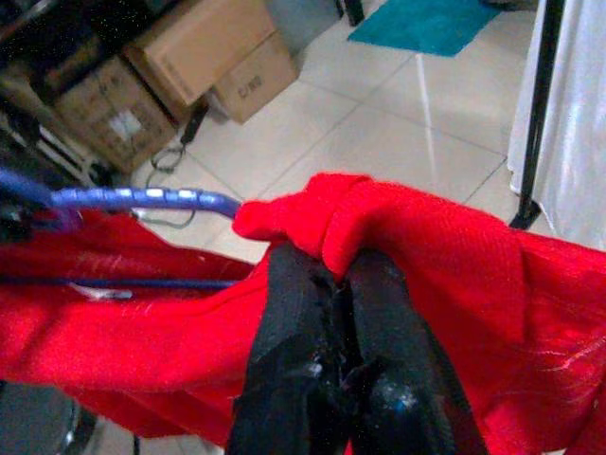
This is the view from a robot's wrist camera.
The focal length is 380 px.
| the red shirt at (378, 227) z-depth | 8.0 cm |
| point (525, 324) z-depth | 11.0 cm |
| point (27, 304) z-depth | 16.5 cm |
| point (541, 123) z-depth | 64.4 cm |
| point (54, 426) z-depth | 64.2 cm |
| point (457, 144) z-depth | 105.2 cm |
